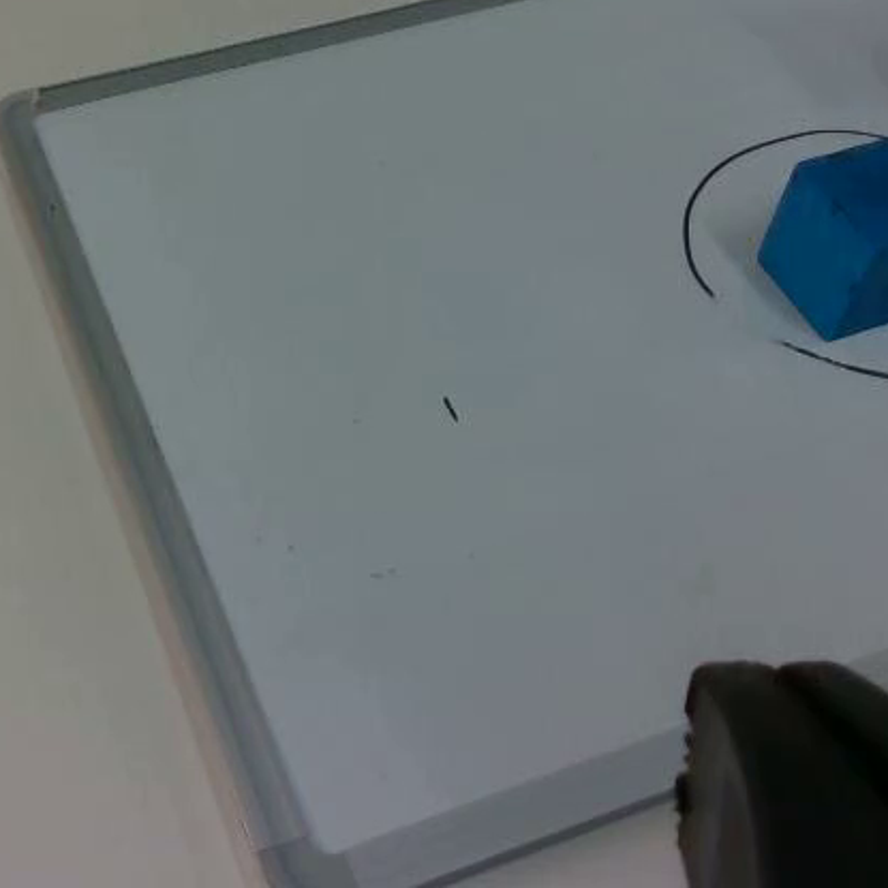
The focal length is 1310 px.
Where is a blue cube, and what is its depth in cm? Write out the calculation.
Pixel: (854, 236)
Opposite edges: (829, 155), (878, 326)
Apparent size = sqrt((878 - 829)**2 + (326 - 155)**2) = 178 px
True size ~ 6.7 cm
Distance = focal length * true size / apparent size = 1310 * 6.7 / 178 = 49.3 cm
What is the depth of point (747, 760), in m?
0.099
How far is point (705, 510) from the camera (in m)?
0.454
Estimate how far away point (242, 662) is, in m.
0.417
